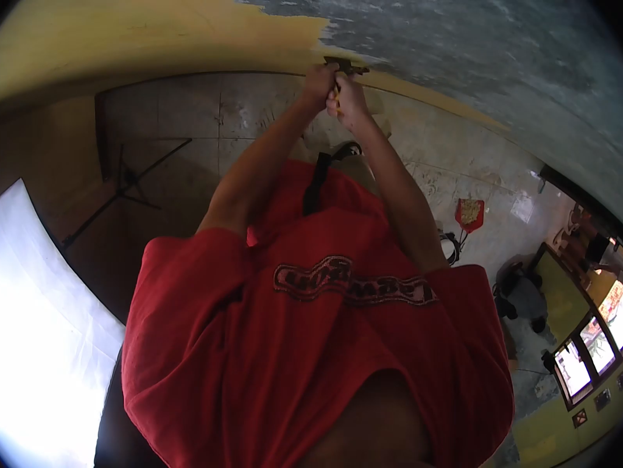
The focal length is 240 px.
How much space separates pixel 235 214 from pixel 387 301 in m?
0.226

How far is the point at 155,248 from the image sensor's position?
0.811ft

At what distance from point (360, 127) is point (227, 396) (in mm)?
425

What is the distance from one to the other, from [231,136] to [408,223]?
3.699 ft

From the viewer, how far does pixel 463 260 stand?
5.739 ft

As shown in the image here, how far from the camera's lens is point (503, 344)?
0.201 m

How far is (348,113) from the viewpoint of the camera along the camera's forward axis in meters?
0.394

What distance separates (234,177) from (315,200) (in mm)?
133

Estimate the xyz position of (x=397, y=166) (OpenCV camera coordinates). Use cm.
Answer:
(14.7, -11.4, 37.7)

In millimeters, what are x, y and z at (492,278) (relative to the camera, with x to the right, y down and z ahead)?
(1870, 451, 1923)

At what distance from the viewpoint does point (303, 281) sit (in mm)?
239

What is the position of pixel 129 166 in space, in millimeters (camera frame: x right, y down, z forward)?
(-1071, -401, 1072)

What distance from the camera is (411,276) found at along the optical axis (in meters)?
0.273

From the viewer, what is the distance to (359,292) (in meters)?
0.252

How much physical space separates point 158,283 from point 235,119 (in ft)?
3.829

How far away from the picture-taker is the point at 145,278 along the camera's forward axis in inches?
8.70

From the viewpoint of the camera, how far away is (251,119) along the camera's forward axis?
1.156 meters
